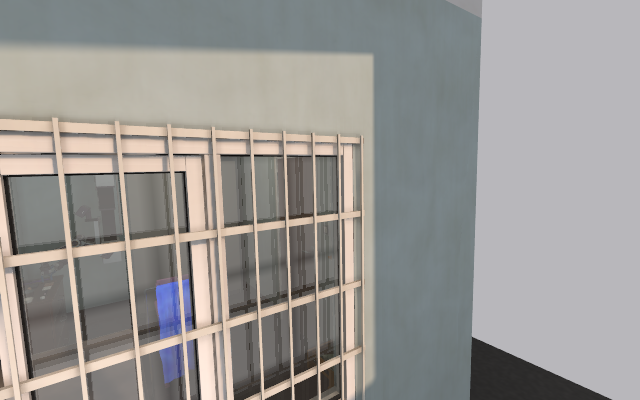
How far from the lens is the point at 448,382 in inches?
71.36

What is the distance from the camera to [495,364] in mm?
2877

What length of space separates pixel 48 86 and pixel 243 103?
0.475 metres

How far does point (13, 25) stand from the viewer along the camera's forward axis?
67.2 centimetres

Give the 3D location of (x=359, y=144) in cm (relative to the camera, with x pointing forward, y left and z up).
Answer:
(127.5, -16.6, 23.3)

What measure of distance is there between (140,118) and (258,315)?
2.321ft

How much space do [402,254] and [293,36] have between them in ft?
3.485

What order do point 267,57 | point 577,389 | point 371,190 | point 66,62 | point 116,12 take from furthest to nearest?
point 577,389 → point 371,190 → point 267,57 → point 116,12 → point 66,62

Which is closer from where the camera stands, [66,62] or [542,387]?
[66,62]

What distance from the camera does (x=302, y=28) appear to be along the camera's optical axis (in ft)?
3.551

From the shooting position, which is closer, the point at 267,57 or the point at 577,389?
the point at 267,57

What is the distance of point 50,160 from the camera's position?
0.738m

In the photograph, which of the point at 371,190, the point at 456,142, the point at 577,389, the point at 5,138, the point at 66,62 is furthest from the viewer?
the point at 577,389

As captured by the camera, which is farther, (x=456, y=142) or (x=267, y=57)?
(x=456, y=142)

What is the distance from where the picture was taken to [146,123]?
0.830 m

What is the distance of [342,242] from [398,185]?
0.401 meters

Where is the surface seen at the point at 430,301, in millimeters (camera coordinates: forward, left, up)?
(1648, -599, -551)

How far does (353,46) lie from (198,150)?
2.461 feet

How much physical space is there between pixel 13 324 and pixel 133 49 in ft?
2.415

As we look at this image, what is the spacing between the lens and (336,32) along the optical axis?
1168 mm

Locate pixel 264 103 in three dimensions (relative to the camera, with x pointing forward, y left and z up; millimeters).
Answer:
(1021, 187, 324)

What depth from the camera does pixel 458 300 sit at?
1.810m

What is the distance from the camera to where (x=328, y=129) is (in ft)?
3.868
